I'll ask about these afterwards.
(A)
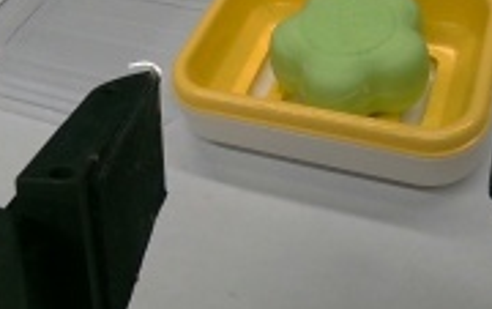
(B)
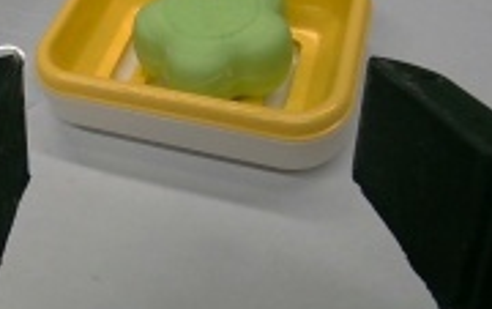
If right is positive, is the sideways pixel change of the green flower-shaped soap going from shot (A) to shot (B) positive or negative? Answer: negative
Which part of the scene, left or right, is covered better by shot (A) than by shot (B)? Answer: left
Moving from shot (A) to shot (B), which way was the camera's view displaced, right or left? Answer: right
